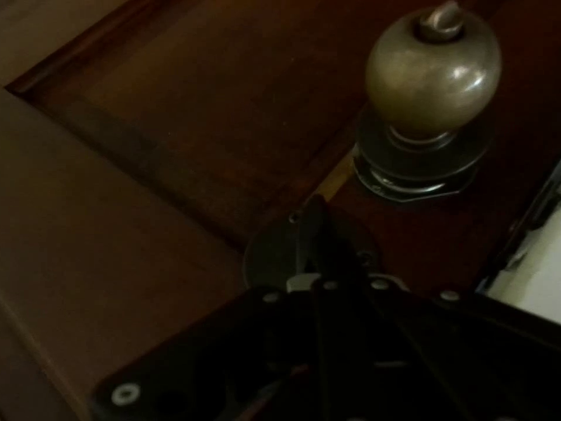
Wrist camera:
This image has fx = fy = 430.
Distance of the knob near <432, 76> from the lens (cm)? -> About 16.9 centimetres
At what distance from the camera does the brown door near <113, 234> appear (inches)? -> About 9.3 inches
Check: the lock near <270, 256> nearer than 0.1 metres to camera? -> No
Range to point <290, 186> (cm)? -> About 25.5 centimetres
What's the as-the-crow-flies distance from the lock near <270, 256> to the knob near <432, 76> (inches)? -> About 4.0 inches
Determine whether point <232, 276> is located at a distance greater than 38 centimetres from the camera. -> No
